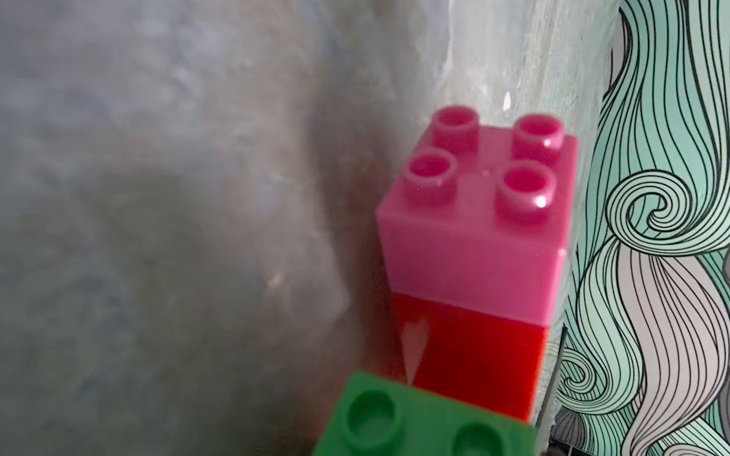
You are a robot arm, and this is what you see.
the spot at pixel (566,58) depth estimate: 21.4 cm.
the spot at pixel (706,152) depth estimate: 40.0 cm.
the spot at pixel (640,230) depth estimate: 48.0 cm.
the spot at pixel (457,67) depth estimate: 10.8 cm.
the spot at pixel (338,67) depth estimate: 7.2 cm.
